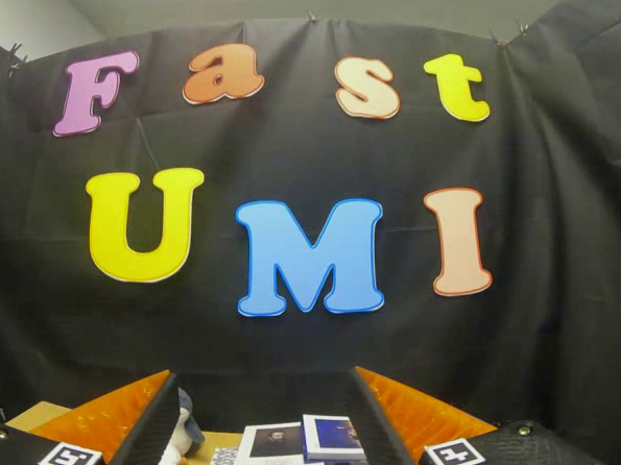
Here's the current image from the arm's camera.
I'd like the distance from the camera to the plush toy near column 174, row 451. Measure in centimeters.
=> About 48.6 centimeters
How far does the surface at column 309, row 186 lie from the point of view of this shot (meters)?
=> About 0.813 meters
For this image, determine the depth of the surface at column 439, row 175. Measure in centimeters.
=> About 83.7 centimeters
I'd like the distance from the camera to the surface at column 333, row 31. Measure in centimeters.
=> About 92.0 centimeters
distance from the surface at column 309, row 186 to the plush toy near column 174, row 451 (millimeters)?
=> About 734 millimeters
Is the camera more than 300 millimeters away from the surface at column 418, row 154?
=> Yes
